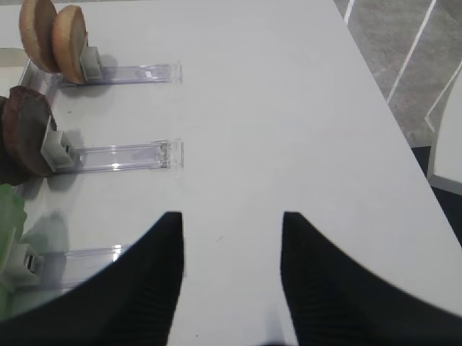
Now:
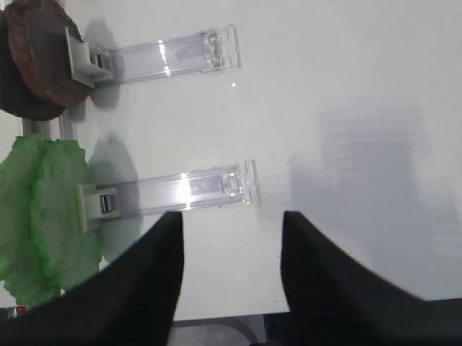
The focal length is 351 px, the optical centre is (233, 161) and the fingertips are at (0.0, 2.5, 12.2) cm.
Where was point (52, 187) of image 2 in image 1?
out of view
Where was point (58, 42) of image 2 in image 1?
[40, 127]
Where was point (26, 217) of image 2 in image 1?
out of view
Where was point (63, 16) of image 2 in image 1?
[49, 113]
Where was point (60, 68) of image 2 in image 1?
[35, 143]
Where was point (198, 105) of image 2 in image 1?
[143, 192]
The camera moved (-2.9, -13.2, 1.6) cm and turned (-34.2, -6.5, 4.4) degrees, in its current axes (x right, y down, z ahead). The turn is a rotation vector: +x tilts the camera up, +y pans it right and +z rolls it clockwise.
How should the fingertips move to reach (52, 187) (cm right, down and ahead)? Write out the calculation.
In image 1: out of view, so can't triangulate
Depth ~ 24.9 cm
Right of the camera = (x - centre x) * depth / focal length = (52 - 233) * 24.9 / 351 = -12.8 cm
Down from the camera = (y - centre y) * depth / focal length = (187 - 161) * 24.9 / 351 = 1.8 cm
Offset = (right, down, depth) - fingertips = (-12.8, 1.8, 24.9) - (0.0, 2.5, 12.2) = (-12.8, -0.7, 12.7) cm
Would closing now pinch that exact spot? no
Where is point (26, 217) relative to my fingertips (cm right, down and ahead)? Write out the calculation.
In image 1: out of view, so can't triangulate
Depth ~ 22.7 cm
Right of the camera ~ -13.2 cm
Down from the camera ~ 3.6 cm
Offset = (right, down, depth) - fingertips = (-13.2, 3.6, 22.7) - (0.0, 2.5, 12.2) = (-13.2, 1.1, 10.5) cm
Would closing now pinch that exact spot? no
